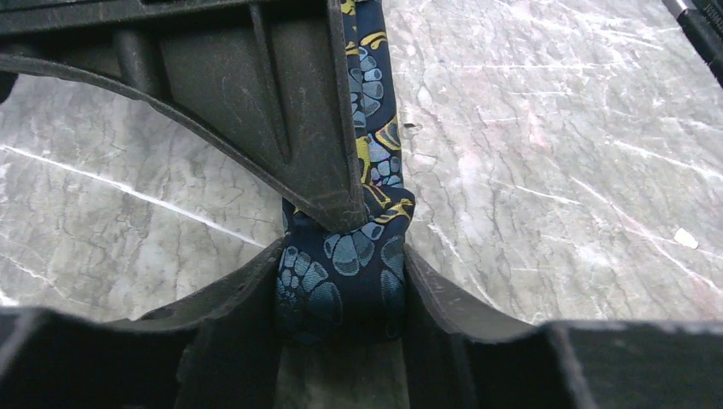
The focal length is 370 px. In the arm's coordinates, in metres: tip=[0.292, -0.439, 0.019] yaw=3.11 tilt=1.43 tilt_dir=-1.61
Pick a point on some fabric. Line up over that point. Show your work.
Fabric: at (339, 280)
Going straight down, the gripper lands at: (345, 249)
Error right in the image ≈ -0.001 m
Error up in the image ≈ -0.022 m
Image right, in the arm's axes = (cos(yaw), sin(yaw)) = (cos(3.11), sin(3.11)) = (-1.000, 0.032)
Image up, in the arm's axes = (-sin(yaw), cos(yaw)) = (-0.032, -1.000)
Move = error right × image right + error up × image up = -0.001 × (-1.000, 0.032) + (-0.022) × (-0.032, -1.000) = (0.002, 0.022) m
Target = tip + move = (0.292, -0.439) + (0.002, 0.022) = (0.294, -0.417) m
Length of the move = √(0.002² + 0.022²) = 0.022 m
Lined up already (within 0.02 m)? 0.022 ≥ 0.02, so no
